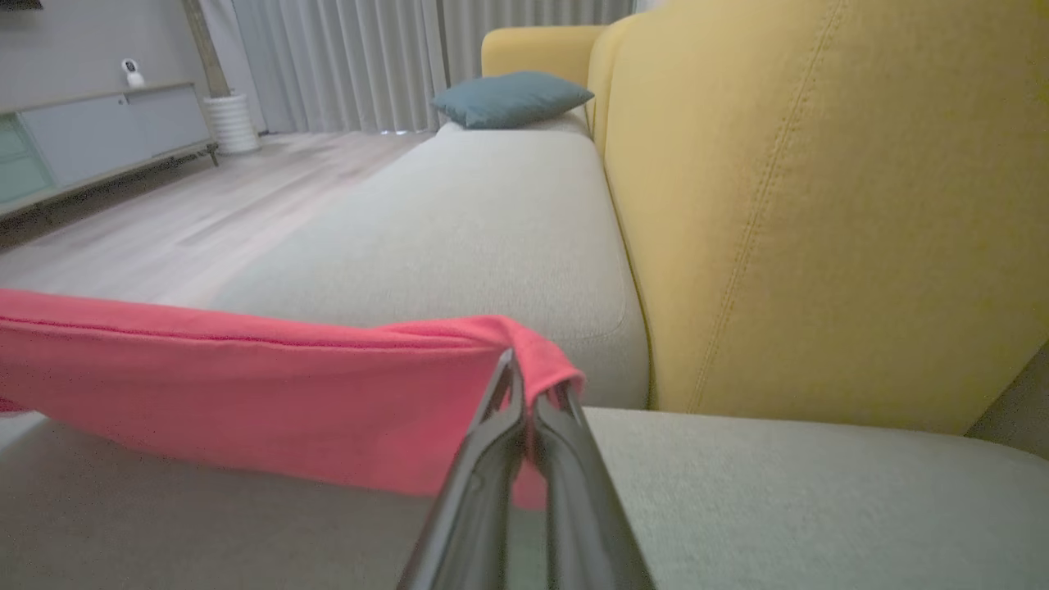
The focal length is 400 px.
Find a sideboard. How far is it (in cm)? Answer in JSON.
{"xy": [99, 138], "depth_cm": 180.7}
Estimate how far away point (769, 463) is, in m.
0.256
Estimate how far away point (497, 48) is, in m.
2.256
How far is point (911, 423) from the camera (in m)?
0.365
